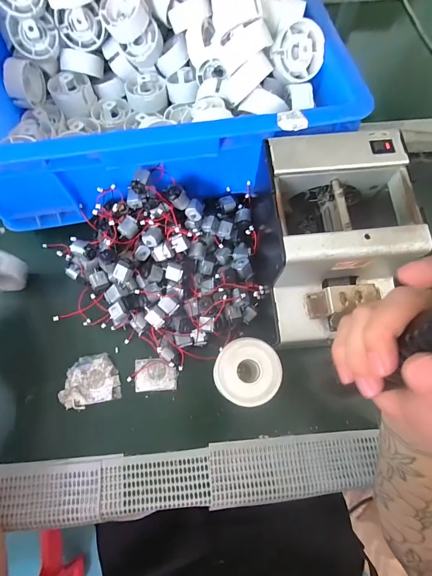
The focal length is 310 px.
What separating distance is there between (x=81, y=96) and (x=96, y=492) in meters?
0.48

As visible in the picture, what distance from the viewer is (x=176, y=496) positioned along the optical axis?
1.081 feet

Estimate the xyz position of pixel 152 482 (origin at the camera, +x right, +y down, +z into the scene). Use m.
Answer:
(-0.067, 0.206, 0.333)

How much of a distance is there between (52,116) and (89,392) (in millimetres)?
372

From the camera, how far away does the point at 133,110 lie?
1.417 ft

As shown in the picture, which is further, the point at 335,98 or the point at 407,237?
the point at 335,98

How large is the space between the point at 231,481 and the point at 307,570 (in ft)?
0.57

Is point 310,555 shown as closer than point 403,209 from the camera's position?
No

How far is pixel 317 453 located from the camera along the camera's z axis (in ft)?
1.09

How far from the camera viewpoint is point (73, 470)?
322 millimetres

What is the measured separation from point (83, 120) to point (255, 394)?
41.0 centimetres

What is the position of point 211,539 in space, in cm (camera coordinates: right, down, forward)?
(-0.6, 31.4, 39.3)

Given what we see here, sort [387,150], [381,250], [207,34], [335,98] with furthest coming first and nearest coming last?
1. [207,34]
2. [335,98]
3. [387,150]
4. [381,250]

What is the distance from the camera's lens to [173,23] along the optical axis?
393mm

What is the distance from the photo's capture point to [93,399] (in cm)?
35.0

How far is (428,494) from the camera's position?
0.25m

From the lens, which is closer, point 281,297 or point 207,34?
point 281,297

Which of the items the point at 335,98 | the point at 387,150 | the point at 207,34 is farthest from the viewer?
the point at 207,34

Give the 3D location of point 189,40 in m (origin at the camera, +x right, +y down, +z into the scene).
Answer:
(-0.032, -0.299, 0.380)

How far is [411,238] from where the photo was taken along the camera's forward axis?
0.26 m

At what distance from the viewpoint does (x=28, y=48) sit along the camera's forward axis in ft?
1.27

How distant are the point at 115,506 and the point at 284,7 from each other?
1.821 ft

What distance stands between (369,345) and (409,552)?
0.25 meters
